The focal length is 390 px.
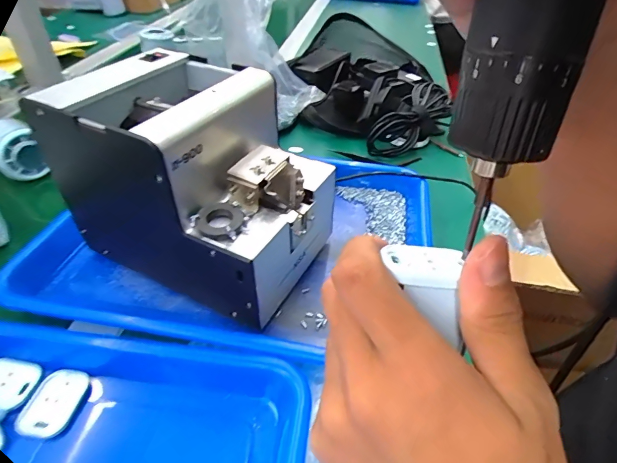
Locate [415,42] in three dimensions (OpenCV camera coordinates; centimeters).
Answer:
(35.0, -62.0, 128.8)

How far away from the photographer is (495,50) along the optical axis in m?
0.11

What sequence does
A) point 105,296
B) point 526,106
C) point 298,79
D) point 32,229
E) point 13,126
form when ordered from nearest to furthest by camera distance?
point 526,106, point 105,296, point 13,126, point 32,229, point 298,79

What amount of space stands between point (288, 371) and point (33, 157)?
0.40m

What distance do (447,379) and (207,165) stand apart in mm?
195

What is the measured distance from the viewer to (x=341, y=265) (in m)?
0.14

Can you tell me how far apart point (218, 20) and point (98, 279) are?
0.32 meters

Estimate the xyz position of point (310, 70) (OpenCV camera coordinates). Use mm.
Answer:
(3, -247, 601)

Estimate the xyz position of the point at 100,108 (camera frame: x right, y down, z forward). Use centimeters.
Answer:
(-14.2, -8.4, 26.7)

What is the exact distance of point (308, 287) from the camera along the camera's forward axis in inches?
12.82

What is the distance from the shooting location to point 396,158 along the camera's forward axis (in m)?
0.49

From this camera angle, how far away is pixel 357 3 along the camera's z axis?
1.23 metres

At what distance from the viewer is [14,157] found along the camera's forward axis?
0.43m

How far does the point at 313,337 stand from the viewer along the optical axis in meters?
0.29

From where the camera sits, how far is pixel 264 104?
0.29m

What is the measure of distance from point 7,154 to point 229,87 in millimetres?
314

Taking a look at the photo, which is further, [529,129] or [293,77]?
[293,77]

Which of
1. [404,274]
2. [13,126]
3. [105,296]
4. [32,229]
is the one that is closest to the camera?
[404,274]

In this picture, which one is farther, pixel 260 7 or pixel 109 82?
pixel 260 7

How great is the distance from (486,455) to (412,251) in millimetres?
74

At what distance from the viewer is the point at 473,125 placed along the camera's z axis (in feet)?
0.42

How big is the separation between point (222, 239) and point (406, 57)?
0.50m
